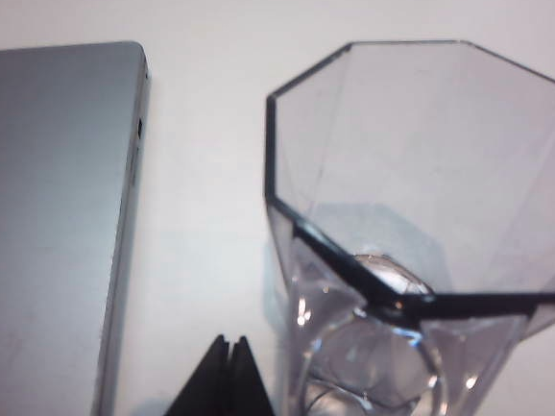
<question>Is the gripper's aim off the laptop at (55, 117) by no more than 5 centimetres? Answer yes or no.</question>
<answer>No</answer>
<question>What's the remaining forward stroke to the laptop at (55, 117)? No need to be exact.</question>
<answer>Approx. 0.14 metres</answer>
